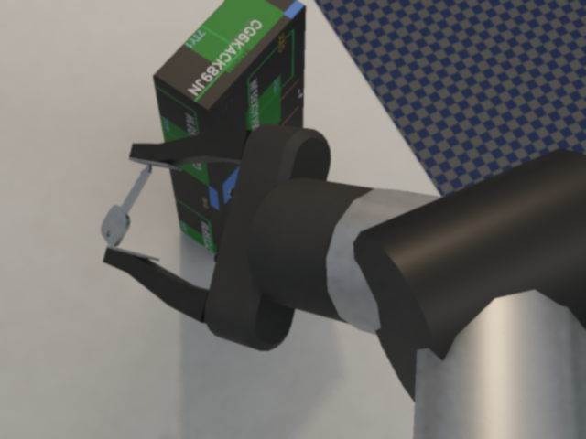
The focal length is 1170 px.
Find which of the surface at (439, 386) and the key at (119, 214) lies farther from the camera.
=> The key at (119, 214).
Depth ordering question: the box at (230, 92) in front of the surface at (301, 114) relative to the camera?
=> Yep.
Is the separation between the surface at (522, 417) and the camera under 20 cm?
=> Nope.
depth of the surface at (537, 358)
Give it in cm.
=> 42.1 cm.
camera to the surface at (460, 115) longer than camera to the surface at (191, 132)?
=> Yep.
Quick one: depth of the surface at (532, 422) (cm)?
=> 40.3 cm.
